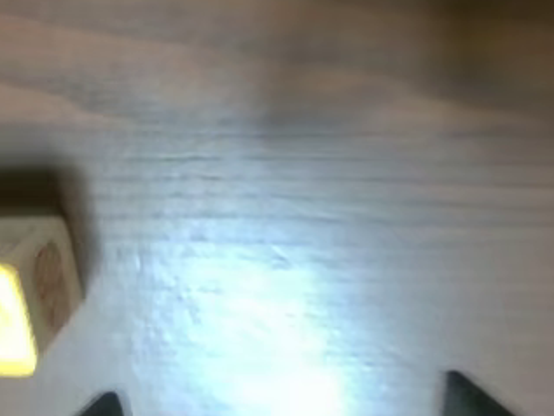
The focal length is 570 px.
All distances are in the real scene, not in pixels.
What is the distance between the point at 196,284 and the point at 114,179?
3.7cm

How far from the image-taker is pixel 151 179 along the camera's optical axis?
152mm

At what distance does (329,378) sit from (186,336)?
45 millimetres

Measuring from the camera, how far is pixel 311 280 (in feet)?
0.520

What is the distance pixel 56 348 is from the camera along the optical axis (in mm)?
175

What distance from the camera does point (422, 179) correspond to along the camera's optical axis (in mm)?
145

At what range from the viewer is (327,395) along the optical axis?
0.173 metres

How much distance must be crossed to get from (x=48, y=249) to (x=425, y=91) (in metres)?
0.103

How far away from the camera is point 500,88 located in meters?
0.135

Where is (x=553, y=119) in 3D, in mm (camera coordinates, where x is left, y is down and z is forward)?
(-66, -21, 137)

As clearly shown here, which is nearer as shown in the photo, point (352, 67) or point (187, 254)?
point (352, 67)

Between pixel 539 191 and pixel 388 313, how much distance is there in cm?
5.1

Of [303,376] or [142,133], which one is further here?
[303,376]

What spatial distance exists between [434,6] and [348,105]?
0.096 ft

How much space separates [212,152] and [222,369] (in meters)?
0.069

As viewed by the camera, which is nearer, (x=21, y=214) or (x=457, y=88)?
(x=457, y=88)

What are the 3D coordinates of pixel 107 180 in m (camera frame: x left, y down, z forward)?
(0.046, -0.007, 0.153)

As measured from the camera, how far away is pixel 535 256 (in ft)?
0.492

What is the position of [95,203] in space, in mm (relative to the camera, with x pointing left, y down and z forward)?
(50, -1, 156)

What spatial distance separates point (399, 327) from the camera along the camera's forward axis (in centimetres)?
16.1

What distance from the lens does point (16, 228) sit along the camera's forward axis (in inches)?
5.95
